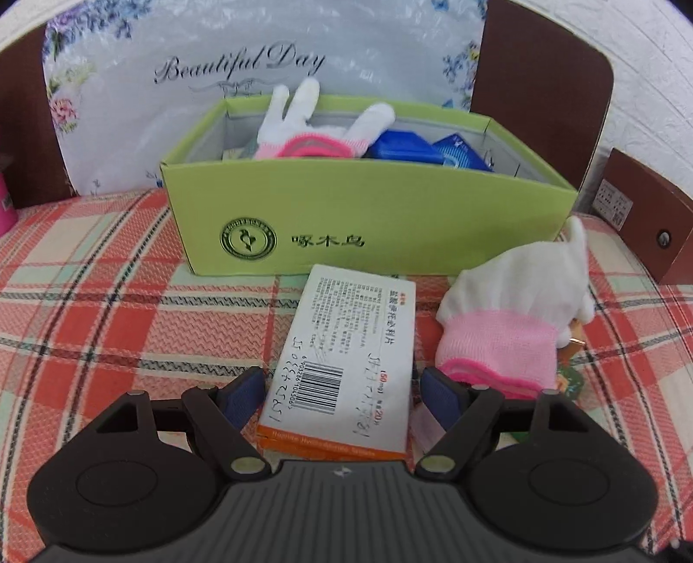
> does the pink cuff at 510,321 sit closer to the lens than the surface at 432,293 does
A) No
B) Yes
B
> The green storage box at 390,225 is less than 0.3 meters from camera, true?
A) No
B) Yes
B
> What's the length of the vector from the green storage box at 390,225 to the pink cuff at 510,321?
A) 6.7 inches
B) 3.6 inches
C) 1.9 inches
B
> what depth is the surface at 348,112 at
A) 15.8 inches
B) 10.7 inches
B
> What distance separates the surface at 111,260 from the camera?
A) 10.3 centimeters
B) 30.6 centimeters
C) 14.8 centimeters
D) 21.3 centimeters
D
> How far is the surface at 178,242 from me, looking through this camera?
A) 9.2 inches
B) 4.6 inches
A
